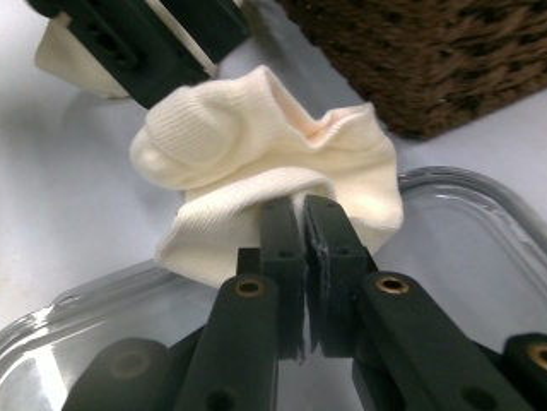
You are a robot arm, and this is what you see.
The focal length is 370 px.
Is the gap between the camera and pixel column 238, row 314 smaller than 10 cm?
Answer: Yes.
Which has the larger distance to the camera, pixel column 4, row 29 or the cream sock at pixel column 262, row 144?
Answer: Pixel column 4, row 29 is farther.
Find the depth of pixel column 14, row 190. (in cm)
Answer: Depth: 16.9 cm.
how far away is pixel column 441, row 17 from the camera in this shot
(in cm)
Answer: Somewhere near 10.9 cm.
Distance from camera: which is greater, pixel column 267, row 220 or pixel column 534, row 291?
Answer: Pixel column 534, row 291 is deeper.
